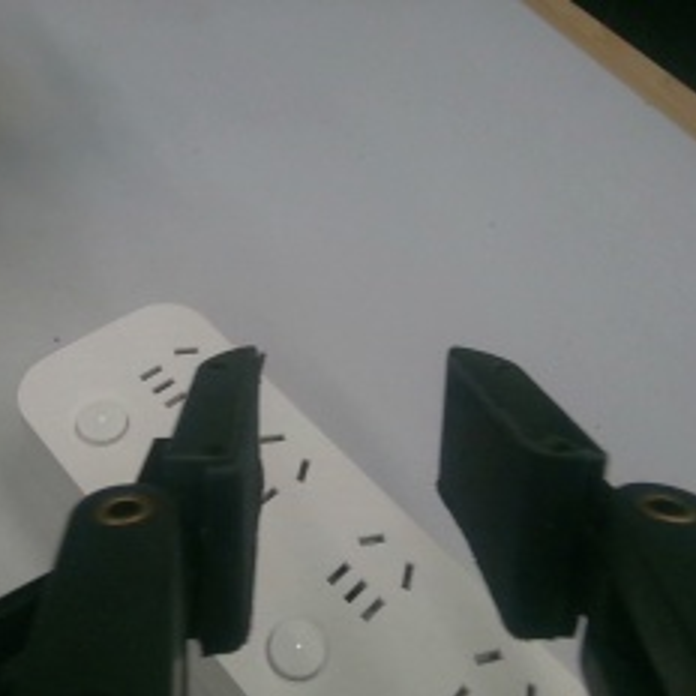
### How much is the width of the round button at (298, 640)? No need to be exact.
14 mm.

